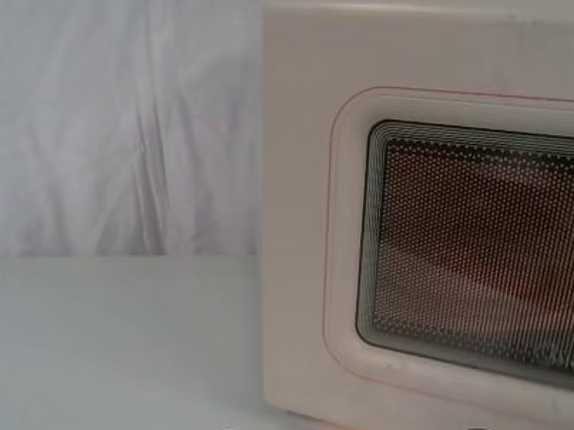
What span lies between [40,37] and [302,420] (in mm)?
501

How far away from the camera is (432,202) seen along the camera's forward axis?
0.303 m

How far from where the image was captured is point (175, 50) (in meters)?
0.643

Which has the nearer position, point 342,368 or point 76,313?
point 342,368

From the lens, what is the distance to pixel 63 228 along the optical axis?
69.6 cm

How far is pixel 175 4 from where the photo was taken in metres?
0.630

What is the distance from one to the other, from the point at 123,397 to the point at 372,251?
0.697 feet

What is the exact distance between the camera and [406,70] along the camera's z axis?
0.939 feet

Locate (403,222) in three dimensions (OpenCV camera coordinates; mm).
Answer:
(65, 5, 313)

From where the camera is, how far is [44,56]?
63.9 cm

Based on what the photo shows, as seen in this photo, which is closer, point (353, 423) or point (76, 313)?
point (353, 423)

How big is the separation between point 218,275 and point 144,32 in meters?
0.277

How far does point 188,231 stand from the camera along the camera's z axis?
70.5cm

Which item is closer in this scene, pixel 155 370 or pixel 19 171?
pixel 155 370

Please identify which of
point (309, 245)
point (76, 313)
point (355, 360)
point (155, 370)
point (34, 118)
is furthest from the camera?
point (34, 118)

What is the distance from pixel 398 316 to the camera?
1.099ft

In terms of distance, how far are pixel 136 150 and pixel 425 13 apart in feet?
1.522

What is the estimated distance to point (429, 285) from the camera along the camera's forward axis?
1.049 feet

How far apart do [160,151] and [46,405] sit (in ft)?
1.143

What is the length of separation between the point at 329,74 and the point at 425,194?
0.266 ft

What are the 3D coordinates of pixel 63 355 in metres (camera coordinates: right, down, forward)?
(-0.178, 0.113, 0.454)

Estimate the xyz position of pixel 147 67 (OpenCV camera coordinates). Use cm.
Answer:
(-15.3, -16.2, 64.7)

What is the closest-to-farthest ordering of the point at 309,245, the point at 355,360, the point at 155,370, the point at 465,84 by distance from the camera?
the point at 465,84, the point at 309,245, the point at 355,360, the point at 155,370
